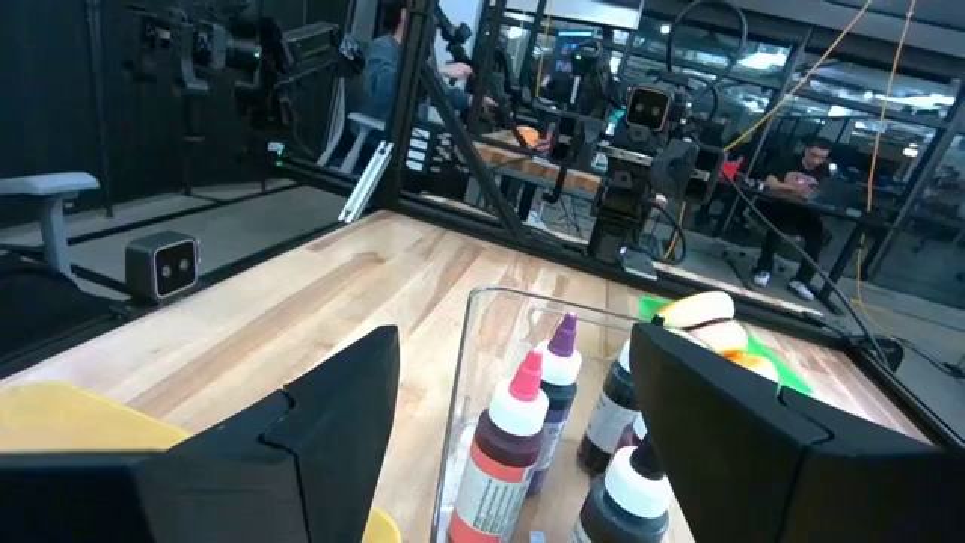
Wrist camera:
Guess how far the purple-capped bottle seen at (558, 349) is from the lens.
28.3 centimeters
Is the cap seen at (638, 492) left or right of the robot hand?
Right
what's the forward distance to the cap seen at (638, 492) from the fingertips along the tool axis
6.3 centimeters
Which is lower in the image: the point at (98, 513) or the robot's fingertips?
The point at (98, 513)
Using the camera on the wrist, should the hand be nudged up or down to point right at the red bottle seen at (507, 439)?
Down
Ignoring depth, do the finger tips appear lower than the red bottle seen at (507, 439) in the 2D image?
No
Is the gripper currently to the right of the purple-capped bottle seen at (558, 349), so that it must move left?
No
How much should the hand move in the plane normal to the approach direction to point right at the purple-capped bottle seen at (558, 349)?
Right: 3.4 centimeters, down: 8.8 centimeters
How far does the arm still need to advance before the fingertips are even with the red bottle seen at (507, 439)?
8.5 centimeters
